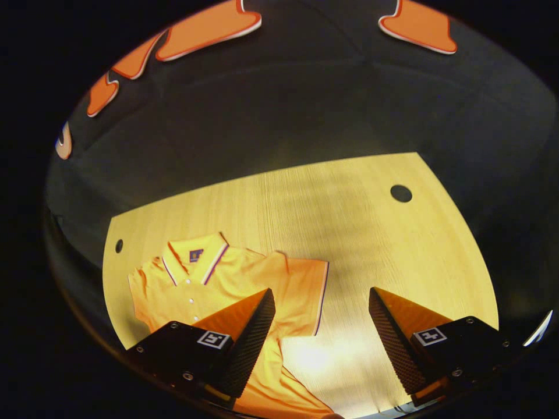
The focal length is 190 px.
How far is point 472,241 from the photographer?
0.778ft

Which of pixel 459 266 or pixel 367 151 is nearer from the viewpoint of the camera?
pixel 459 266

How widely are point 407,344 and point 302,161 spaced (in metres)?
0.451

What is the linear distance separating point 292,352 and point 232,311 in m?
0.224

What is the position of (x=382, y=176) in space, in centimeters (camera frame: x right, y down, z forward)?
(24.6, -9.5, 39.5)

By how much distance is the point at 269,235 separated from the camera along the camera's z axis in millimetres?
366

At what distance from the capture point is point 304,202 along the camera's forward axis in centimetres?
39.7

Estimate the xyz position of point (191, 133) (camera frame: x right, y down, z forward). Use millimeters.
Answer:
(-182, -167, 313)

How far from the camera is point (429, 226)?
0.960ft

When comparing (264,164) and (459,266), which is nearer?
(459,266)

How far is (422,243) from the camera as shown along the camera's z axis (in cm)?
27.7

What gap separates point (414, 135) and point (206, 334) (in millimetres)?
533

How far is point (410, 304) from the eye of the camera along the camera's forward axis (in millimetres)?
88

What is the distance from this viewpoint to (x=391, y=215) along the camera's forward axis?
332mm

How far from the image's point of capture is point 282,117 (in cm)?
30.7

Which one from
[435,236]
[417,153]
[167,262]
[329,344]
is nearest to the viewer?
[329,344]

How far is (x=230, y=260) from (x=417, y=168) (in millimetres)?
520

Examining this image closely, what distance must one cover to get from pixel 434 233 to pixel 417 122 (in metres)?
0.285

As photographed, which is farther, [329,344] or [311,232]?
[311,232]

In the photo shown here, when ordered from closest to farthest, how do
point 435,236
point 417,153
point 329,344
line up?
point 329,344 → point 435,236 → point 417,153

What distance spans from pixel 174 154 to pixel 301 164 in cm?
31.2

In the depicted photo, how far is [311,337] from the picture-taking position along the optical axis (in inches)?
9.14

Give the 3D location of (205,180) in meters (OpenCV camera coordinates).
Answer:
(-0.201, -0.088, 0.468)
